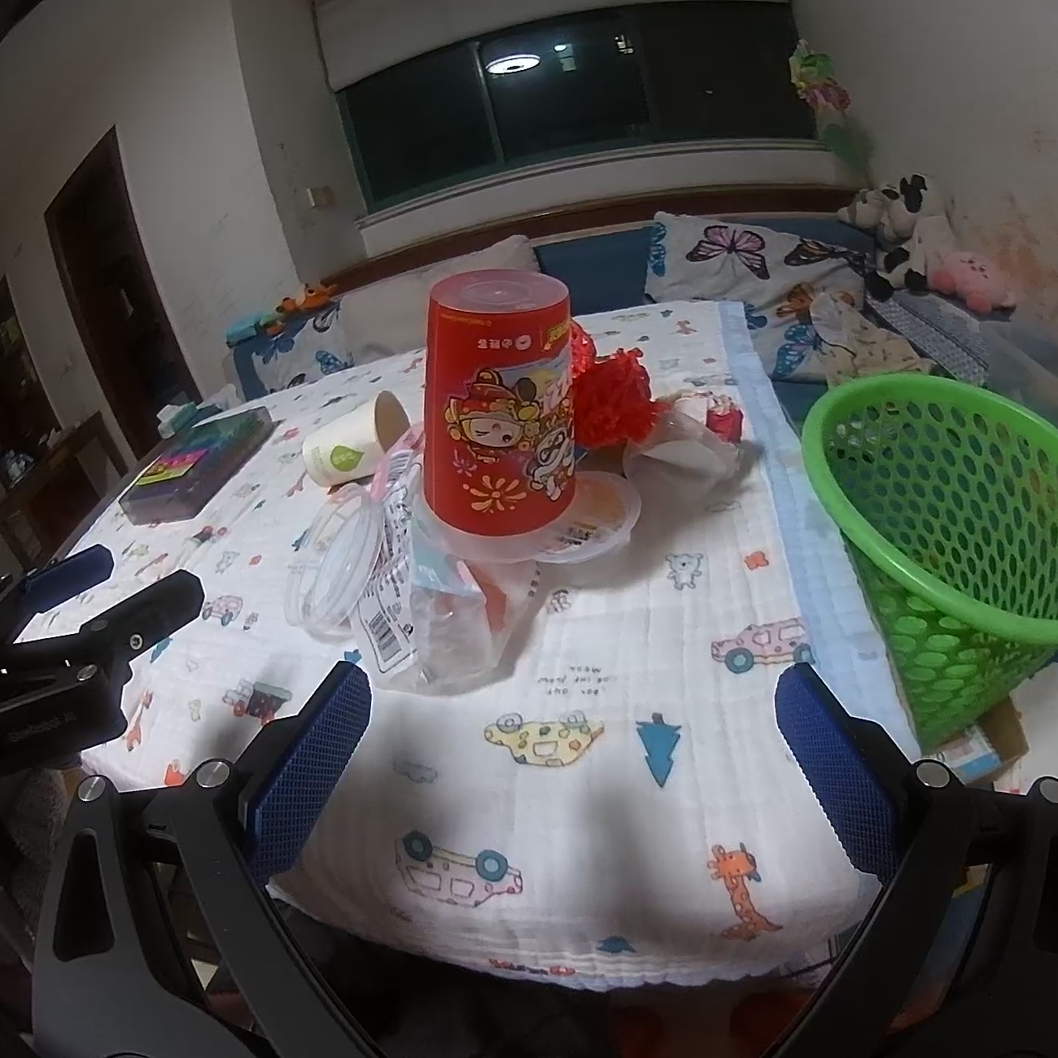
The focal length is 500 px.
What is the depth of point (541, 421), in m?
0.201
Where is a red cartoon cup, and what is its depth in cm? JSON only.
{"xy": [498, 402], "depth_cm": 18.8}
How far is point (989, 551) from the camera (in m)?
0.350
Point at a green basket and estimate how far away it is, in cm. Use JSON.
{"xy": [991, 545], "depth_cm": 34.7}
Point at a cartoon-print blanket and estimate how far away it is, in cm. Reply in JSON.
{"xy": [607, 817], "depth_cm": 16.4}
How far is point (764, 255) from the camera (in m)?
1.079
